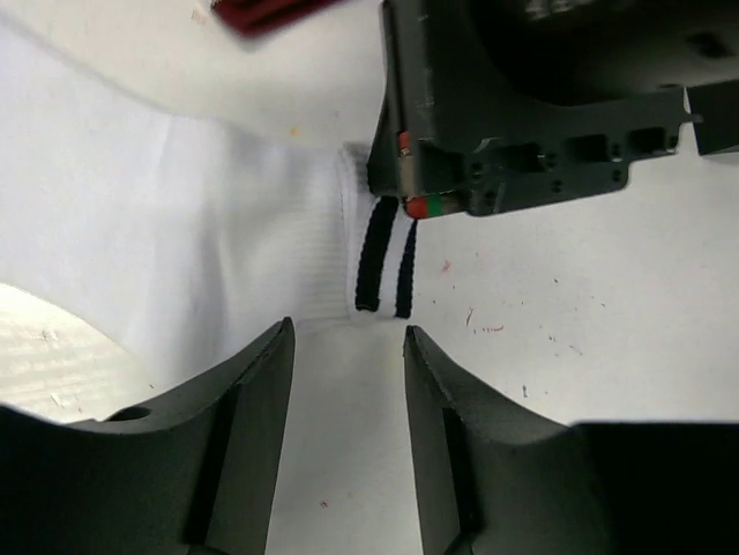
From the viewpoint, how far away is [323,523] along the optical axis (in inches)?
7.25

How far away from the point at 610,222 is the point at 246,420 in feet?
0.843

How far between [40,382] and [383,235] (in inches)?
5.04

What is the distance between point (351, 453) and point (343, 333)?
0.051 metres

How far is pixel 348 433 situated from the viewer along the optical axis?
19.2cm

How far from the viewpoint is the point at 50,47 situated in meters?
0.155

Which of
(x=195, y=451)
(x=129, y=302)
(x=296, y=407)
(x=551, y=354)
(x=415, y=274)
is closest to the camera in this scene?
(x=195, y=451)

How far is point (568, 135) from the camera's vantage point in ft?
0.329

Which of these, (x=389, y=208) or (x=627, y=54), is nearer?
(x=627, y=54)

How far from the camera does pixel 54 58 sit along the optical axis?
0.155 meters

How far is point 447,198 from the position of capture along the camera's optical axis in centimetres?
10.4

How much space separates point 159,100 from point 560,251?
211 millimetres

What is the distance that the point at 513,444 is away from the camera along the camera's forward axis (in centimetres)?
4.1

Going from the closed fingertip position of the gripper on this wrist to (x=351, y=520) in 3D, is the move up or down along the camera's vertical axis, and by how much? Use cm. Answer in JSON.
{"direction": "down", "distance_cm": 8.3}

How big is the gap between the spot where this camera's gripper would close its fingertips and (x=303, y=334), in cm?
4.3

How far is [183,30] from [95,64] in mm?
35

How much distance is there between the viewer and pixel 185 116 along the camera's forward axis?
17.2 cm

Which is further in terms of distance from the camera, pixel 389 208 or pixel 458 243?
pixel 458 243

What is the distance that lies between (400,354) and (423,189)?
121mm

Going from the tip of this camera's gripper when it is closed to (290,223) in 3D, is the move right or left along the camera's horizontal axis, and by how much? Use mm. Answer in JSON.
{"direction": "left", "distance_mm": 26}

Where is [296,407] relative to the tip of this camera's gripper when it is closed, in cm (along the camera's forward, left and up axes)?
(3.4, 2.3, -3.4)

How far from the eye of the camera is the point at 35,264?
0.149 m

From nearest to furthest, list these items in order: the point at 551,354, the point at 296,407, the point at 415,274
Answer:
the point at 296,407
the point at 415,274
the point at 551,354

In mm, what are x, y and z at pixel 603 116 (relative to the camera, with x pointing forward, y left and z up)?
(103, -54, 38)

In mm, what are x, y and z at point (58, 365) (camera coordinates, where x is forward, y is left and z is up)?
(149, 103, -29)

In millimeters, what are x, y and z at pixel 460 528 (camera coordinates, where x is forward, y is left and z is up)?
(67, -14, -37)

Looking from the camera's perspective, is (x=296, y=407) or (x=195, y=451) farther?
(x=296, y=407)
